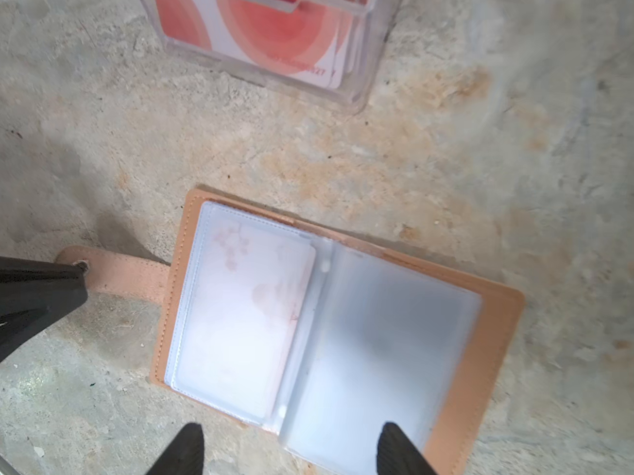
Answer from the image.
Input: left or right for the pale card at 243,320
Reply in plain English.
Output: Left.
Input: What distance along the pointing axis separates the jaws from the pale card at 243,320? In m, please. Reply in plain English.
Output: About 0.070 m, forward only.
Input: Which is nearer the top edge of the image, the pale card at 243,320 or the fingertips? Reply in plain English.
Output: The pale card at 243,320 is closer to the top edge than the fingertips.
